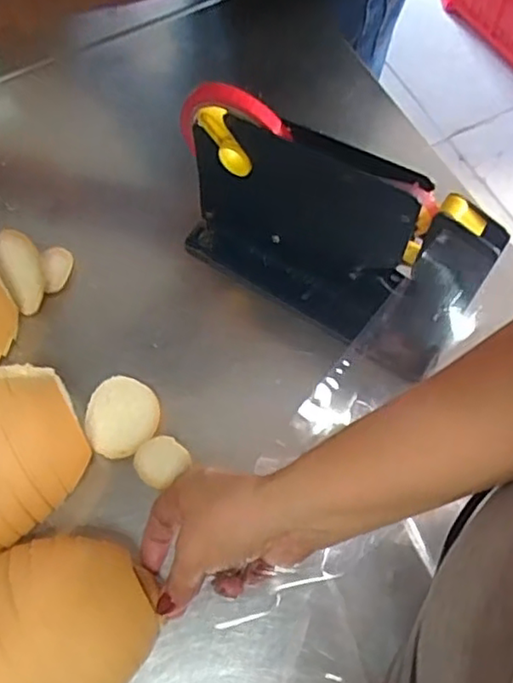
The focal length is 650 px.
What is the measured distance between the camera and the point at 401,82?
5.003 feet

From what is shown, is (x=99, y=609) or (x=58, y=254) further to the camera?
(x=58, y=254)

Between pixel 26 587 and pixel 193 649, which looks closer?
pixel 26 587

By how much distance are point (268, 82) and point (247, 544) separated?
17.00 inches

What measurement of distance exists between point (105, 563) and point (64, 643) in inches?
2.12

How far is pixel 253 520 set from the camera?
333 mm

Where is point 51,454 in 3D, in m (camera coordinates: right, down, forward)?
(-0.131, 0.072, 0.413)

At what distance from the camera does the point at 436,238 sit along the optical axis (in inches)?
14.95

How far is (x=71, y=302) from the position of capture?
1.690 ft

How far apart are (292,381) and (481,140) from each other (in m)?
1.163

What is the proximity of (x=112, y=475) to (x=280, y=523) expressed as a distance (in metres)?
0.168

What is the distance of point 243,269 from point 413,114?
1143 mm

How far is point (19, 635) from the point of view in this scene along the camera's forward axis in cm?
34.3

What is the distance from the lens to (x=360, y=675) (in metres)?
0.401

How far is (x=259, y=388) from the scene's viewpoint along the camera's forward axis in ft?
1.638

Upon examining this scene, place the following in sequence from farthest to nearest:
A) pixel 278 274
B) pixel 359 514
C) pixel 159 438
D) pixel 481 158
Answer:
pixel 481 158 → pixel 278 274 → pixel 159 438 → pixel 359 514

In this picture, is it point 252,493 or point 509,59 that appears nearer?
point 252,493

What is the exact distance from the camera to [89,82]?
621 millimetres

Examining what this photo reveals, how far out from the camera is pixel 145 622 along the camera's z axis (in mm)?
378

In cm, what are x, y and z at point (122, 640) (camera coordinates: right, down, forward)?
(-7.7, 17.1, 36.5)

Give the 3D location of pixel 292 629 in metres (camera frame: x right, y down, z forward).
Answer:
(0.023, 0.187, 0.414)

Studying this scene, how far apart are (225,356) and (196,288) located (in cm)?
6.1

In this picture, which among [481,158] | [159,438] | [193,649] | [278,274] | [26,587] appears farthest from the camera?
[481,158]
